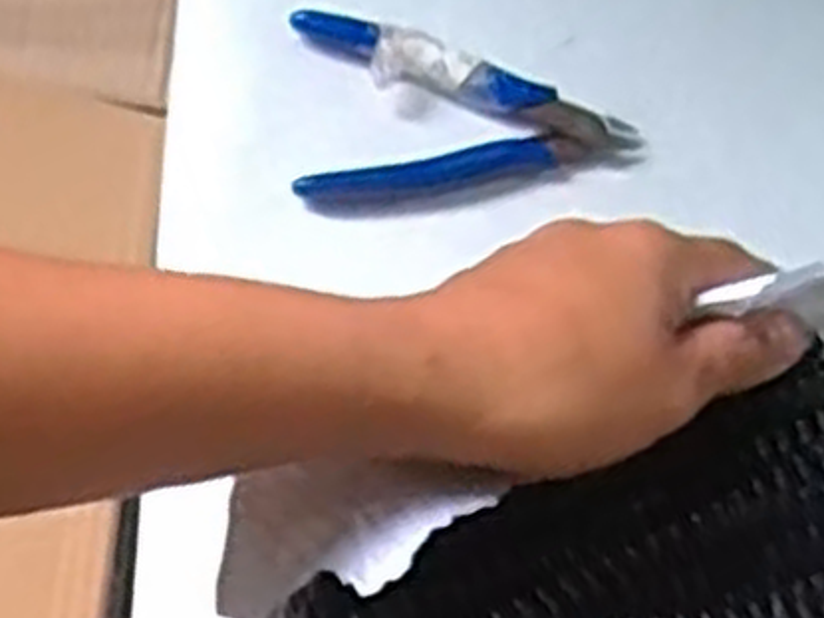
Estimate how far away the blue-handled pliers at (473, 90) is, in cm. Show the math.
Edge pixels: (290, 16), (640, 151)
Actual span parallel to the image plane ≈ 13.1 cm
Span in pixels = √((640 - 290)² + (151 - 16)²) = 375 px
Focal length ≈ 1450 px
Depth = focal length × actual span / span in pixels = 1450 × 13.1 / 375 = 50.7 cm
